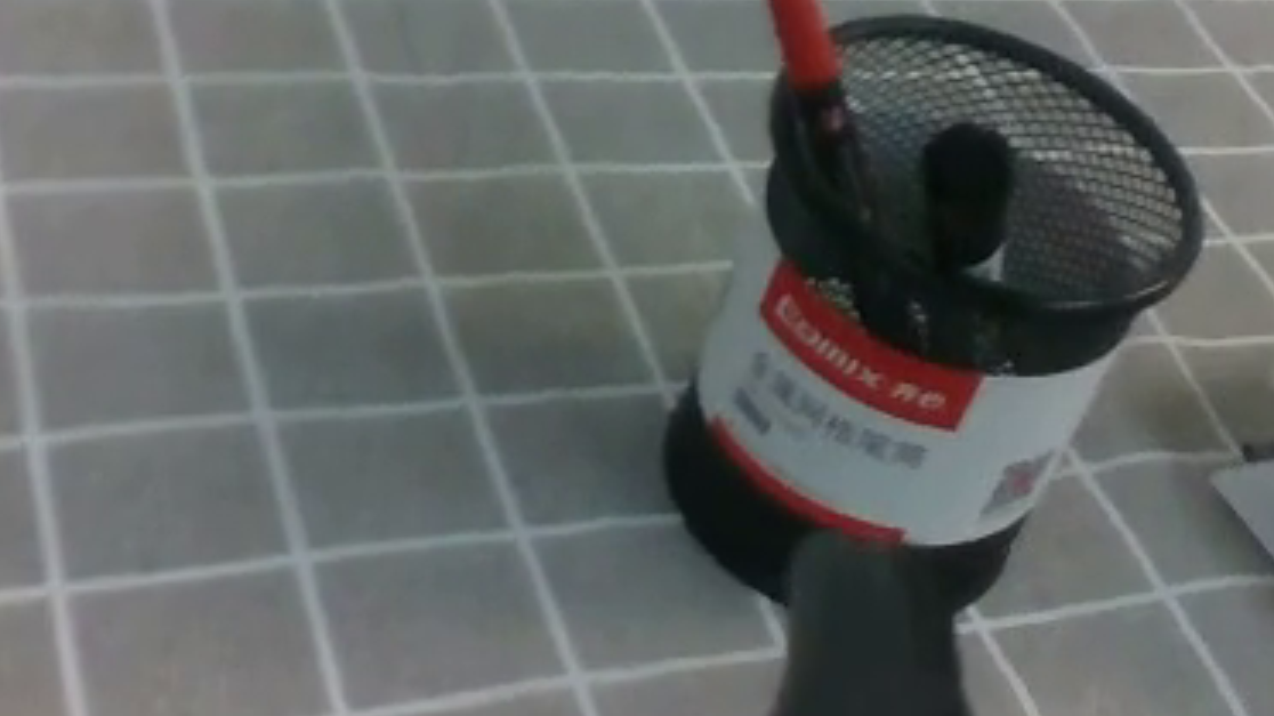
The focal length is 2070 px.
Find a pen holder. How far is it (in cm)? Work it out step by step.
Position in the image: (953, 296)
Edges: (736, 265), (1118, 346)
Size in pixels = √((1118 − 736)² + (346 − 265)²) = 390 px
Real size ≈ 7.9 cm
Distance = focal length × real size ÷ size in pixels = 2070 × 7.9 ÷ 390 = 41.9 cm
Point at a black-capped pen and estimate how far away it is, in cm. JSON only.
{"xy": [967, 186], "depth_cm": 40.1}
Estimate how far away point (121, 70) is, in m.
0.539
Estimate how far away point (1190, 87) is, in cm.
64.1
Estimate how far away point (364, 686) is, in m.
0.413
